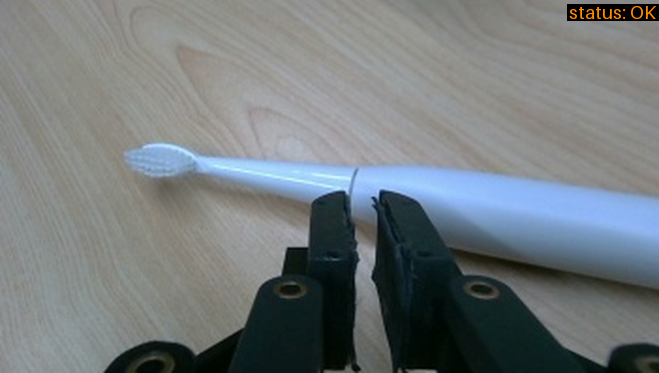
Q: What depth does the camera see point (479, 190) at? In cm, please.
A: 12.0
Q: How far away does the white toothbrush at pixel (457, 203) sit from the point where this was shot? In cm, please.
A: 12.1
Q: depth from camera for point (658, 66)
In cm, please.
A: 15.5
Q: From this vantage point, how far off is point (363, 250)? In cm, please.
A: 12.2
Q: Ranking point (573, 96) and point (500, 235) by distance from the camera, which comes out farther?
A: point (573, 96)
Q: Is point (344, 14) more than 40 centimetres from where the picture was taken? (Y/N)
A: N.
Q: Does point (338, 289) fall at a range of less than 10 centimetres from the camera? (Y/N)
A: Y.
